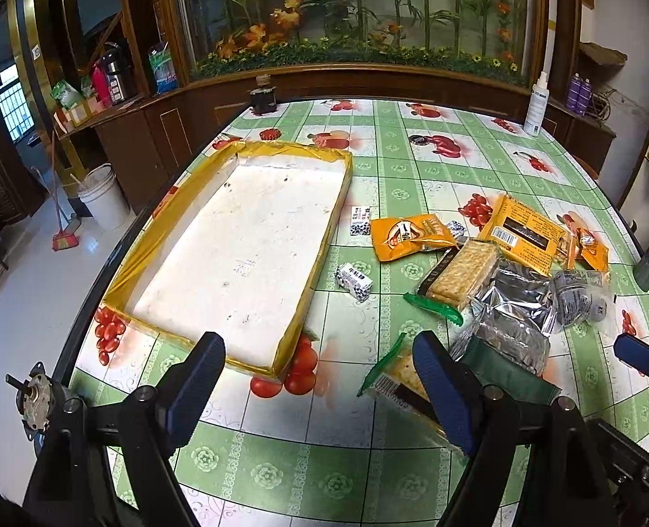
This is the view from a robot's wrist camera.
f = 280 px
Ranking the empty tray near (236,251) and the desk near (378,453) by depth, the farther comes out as the empty tray.
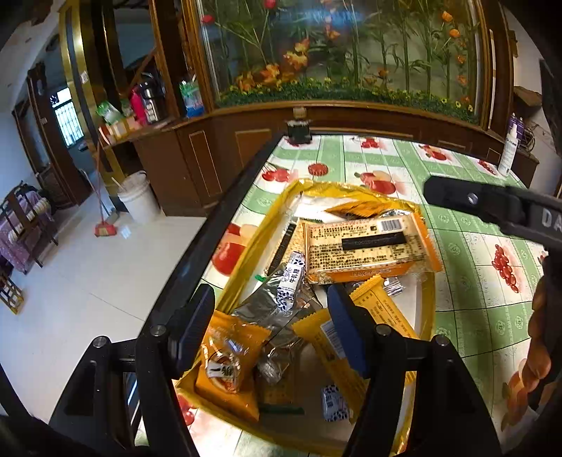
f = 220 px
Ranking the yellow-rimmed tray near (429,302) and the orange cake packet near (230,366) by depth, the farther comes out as the yellow-rimmed tray.
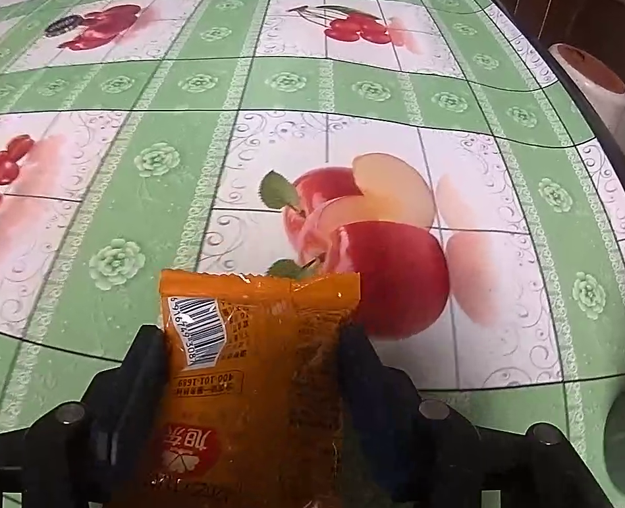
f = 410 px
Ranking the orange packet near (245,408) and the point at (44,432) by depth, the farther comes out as the orange packet near (245,408).
